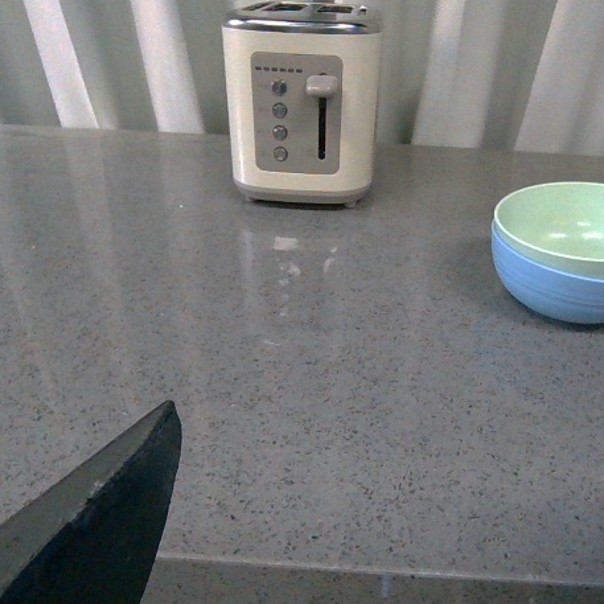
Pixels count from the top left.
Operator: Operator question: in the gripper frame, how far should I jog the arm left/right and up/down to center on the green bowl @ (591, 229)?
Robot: It's 19.8 centimeters right and 9.2 centimeters down.
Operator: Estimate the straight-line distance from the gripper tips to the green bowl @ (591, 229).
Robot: Estimated at 40.4 centimeters.
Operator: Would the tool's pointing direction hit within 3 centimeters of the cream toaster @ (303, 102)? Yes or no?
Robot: No.
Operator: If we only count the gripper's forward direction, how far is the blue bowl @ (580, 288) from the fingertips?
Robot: I'd say 22.9 centimeters.
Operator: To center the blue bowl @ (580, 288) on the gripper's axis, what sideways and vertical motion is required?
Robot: Move 14.6 centimeters right and 9.1 centimeters down.
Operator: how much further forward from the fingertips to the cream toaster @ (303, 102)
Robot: Something like 44.1 centimeters.
